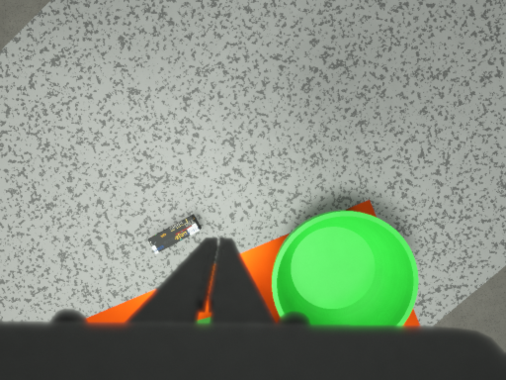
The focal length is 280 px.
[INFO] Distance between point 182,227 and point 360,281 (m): 0.215 metres
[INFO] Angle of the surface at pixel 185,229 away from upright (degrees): 90 deg
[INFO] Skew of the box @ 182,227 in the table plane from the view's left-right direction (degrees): 29 deg
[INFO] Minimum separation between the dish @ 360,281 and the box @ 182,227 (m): 0.091 metres
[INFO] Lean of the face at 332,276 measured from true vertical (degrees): 90 deg
